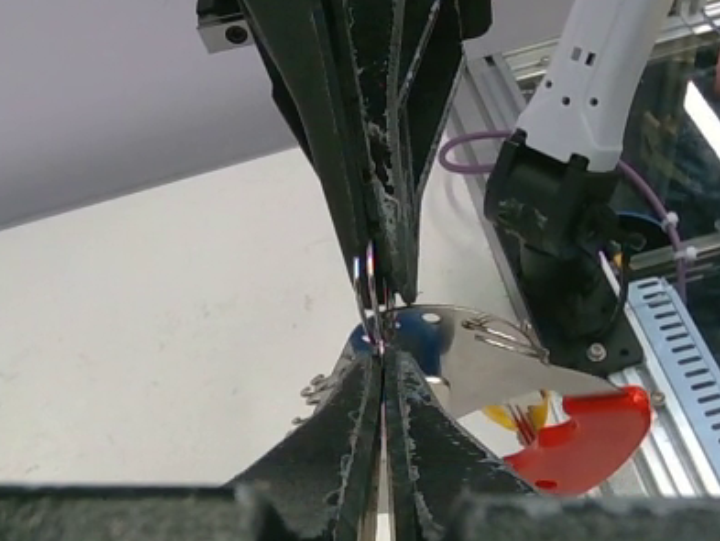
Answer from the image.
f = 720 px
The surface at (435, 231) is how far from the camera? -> Roughly 652 mm
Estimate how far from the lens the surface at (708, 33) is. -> Roughly 740 mm
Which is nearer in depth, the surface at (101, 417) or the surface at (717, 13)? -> The surface at (101, 417)
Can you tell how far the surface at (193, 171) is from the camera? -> Roughly 808 mm
